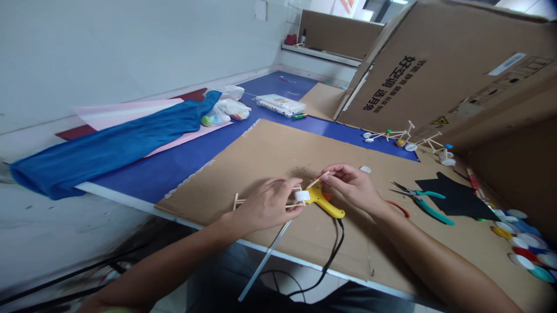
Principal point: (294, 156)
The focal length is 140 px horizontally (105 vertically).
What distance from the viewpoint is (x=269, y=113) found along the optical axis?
64.1 cm

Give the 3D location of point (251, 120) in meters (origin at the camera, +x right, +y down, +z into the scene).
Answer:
(-0.183, -0.206, 0.580)

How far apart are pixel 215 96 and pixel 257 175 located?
1.357 feet

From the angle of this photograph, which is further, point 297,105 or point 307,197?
point 297,105

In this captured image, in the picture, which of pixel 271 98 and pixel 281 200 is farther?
pixel 271 98

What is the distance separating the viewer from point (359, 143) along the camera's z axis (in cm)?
59.0

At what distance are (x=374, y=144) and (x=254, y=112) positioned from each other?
1.889 feet

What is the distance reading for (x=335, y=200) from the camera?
1.132 feet

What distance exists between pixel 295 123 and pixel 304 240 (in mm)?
542

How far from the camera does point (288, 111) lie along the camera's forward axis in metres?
0.619

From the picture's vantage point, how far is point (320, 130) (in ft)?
2.011

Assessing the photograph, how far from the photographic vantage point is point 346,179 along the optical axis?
274 millimetres

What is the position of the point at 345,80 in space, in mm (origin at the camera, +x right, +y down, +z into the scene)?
(415, -823, 1104)

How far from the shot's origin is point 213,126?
47.8cm

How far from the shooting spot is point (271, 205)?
0.225 m

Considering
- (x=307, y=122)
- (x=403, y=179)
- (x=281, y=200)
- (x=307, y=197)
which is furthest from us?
(x=307, y=122)

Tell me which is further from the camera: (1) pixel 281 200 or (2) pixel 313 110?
(2) pixel 313 110

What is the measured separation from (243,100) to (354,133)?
1.874 feet

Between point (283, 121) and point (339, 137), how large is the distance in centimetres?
26.5

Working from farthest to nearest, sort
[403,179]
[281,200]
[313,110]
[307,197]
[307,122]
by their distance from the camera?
[313,110] > [307,122] > [403,179] > [307,197] > [281,200]

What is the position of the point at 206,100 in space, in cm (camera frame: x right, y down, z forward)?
(-31.5, -26.5, 48.7)

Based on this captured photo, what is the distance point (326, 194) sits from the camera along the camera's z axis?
34.3 cm

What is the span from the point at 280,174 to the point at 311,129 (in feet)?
1.126
